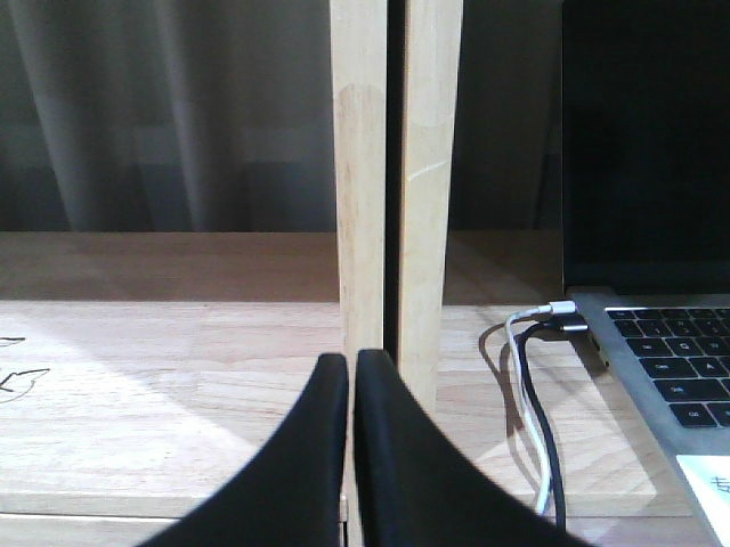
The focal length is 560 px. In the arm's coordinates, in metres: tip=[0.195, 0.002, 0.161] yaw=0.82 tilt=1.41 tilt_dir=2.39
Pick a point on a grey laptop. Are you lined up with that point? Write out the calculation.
Grey laptop: pixel (645, 62)
Spot straight below the gripper: below the image
Error right in the image ≈ 0.212 m
Error up in the image ≈ 0.324 m
Image right, in the arm's axes = (cos(yaw), sin(yaw)) = (cos(0.82), sin(0.82)) = (0.682, 0.731)
Image up, in the arm's axes = (-sin(yaw), cos(yaw)) = (-0.731, 0.682)
Move = error right × image right + error up × image up = 0.212 × (0.682, 0.731) + 0.324 × (-0.731, 0.682) = (-0.092, 0.376) m
Target = tip + move = (0.195, 0.002) + (-0.092, 0.376) = (0.103, 0.378) m
Distance to move = √((-0.092)² + 0.376²) = 0.387 m
Lined up (within 0.02 m)? 0.387 ≥ 0.02, so no
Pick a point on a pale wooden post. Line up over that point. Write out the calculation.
Pale wooden post: pixel (431, 19)
Spot straight below the gripper: below the image
Error right in the image ≈ 0.028 m
Error up in the image ≈ 0.105 m
Image right, in the arm's axes = (cos(yaw), sin(yaw)) = (cos(0.82), sin(0.82)) = (0.682, 0.731)
Image up, in the arm's axes = (-sin(yaw), cos(yaw)) = (-0.731, 0.682)
Move = error right × image right + error up × image up = 0.028 × (0.682, 0.731) + 0.105 × (-0.731, 0.682) = (-0.058, 0.092) m
Target = tip + move = (0.195, 0.002) + (-0.058, 0.092) = (0.137, 0.094) m
Distance to move = √((-0.058)² + 0.092²) = 0.109 m
Lined up to begin with (within 0.02 m)? 0.109 ≥ 0.02, so no
